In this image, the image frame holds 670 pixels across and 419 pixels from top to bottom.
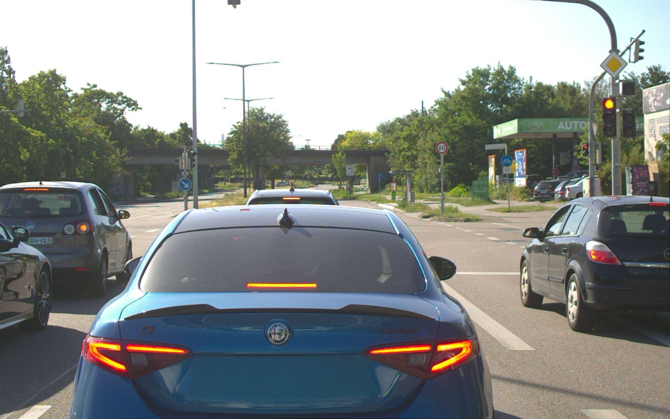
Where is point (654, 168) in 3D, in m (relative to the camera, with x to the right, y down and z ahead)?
(14.94, -1.70, 55.48)

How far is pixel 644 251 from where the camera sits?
12145 mm

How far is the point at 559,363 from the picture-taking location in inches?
416

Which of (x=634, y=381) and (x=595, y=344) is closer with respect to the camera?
(x=634, y=381)

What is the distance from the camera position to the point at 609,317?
1257cm

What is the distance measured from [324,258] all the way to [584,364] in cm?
625

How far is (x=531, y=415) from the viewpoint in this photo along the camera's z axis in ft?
26.4

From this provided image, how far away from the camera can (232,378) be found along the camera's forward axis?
175 inches

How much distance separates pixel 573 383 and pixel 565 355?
1591mm

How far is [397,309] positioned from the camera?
4.80m

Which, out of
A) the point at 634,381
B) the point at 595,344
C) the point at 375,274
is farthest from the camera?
the point at 595,344

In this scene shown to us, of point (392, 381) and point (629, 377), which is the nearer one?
point (392, 381)

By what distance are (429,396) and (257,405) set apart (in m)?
0.68

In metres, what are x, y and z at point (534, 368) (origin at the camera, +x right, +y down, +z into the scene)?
(1.71, 1.38, 10.14)

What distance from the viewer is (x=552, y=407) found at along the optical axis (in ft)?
27.7

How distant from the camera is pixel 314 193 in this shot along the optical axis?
15592 millimetres

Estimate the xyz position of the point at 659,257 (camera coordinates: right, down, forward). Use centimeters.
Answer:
(331, 53, 1210)

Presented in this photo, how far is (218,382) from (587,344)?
804 cm

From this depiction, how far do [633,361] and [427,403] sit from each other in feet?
21.9

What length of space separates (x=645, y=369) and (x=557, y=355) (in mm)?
910

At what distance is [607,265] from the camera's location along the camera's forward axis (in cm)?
1227

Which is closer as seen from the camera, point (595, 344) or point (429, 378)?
point (429, 378)

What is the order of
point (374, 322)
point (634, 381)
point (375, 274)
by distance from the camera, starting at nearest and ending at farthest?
point (374, 322), point (375, 274), point (634, 381)
